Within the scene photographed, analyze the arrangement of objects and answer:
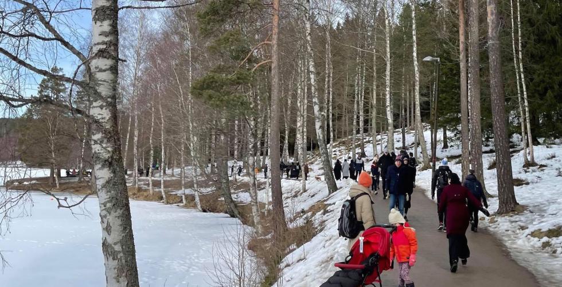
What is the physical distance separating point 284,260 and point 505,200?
19.9 ft

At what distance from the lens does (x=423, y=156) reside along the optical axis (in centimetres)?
2342

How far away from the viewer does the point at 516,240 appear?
884 centimetres

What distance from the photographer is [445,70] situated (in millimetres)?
26656

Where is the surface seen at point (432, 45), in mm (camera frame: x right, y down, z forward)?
(10923, -7041, 29156)

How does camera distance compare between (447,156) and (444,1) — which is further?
(447,156)

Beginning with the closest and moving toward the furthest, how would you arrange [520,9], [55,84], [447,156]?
[55,84], [520,9], [447,156]

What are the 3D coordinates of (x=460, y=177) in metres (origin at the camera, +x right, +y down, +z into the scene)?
(8.72, 1.63, 19.64)

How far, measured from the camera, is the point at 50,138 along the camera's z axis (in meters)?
4.85

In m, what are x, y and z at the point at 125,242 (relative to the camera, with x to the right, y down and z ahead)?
(-1.82, 1.16, 4.74)

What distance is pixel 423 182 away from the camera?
20.0 m

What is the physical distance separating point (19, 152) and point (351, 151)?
3549 cm

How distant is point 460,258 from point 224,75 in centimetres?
938

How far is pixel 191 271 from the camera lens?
11.2 m

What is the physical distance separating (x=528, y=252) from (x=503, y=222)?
229 centimetres

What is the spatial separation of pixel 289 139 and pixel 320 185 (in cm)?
2161

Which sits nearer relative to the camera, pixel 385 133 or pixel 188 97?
pixel 188 97

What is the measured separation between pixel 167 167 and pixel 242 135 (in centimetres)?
3924

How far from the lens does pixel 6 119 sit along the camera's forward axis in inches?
173

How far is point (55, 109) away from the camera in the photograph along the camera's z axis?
5238 millimetres

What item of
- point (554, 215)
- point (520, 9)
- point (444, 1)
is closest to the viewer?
point (554, 215)

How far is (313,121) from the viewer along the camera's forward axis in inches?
1718

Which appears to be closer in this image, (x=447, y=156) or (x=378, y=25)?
(x=378, y=25)
